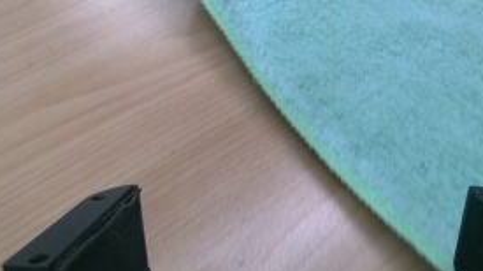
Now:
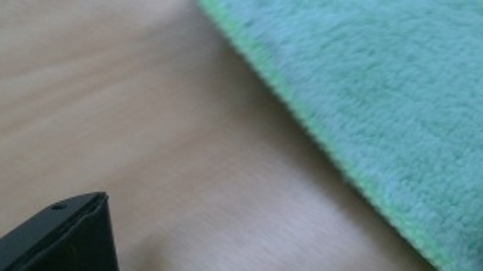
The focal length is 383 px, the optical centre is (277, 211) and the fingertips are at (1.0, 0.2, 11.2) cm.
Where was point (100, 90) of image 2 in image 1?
[122, 112]
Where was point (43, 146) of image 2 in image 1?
[80, 158]
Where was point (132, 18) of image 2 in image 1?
[143, 54]
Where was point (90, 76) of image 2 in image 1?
[112, 102]
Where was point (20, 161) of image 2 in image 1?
[63, 171]
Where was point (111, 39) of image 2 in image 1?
[126, 72]
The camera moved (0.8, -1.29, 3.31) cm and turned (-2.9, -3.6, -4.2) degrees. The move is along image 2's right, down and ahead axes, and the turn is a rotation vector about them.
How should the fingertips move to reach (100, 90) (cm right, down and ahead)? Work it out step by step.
Match in image 1: (122, 112)
Lens distortion: small
With the camera's turn undone = (122, 112) rotated by (2.9, 3.6, 4.2) degrees = (155, 83)
Disparity in x = 155 - 100 = 55 px
Pixels from centre = 155 - 277 = -122 px
Depth = (focal length * move right - pixels from centre * move ahead) / disparity = (383 * 0.8 - (-122) * 3.31) / 55 = (306.4 - (-403.82)) / 55 = 710.22 / 55 = 12.9 cm
Right of the camera = (x - centre x) * depth / focal length = (100 - 277) * 12.9 / 383 = -6.0 cm
Down from the camera = (y - centre y) * depth / focal length = (90 - 211) * 12.9 / 383 = -4.1 cm
Offset = (right, down, depth) - fingertips = (-6.0, -4.1, 12.9) - (1.0, 0.2, 11.2) = (-7.0, -4.3, 1.7) cm
Between the fingers? no
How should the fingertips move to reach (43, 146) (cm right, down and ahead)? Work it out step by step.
Match in image 1: (80, 158)
Lens distortion: small
With the camera's turn undone = (80, 158) rotated by (2.9, 3.6, 4.2) degrees = (113, 127)
Disparity in x = 113 - 43 = 70 px
Pixels from centre = 113 - 277 = -164 px
Depth = (focal length * move right - pixels from centre * move ahead) / disparity = (383 * 0.8 - (-164) * 3.31) / 70 = (306.4 - (-542.84)) / 70 = 849.24 / 70 = 12.1 cm
Right of the camera = (x - centre x) * depth / focal length = (43 - 277) * 12.1 / 383 = -7.4 cm
Down from the camera = (y - centre y) * depth / focal length = (146 - 211) * 12.1 / 383 = -2.1 cm
Offset = (right, down, depth) - fingertips = (-7.4, -2.1, 12.1) - (1.0, 0.2, 11.2) = (-8.4, -2.3, 0.9) cm
Between the fingers? no
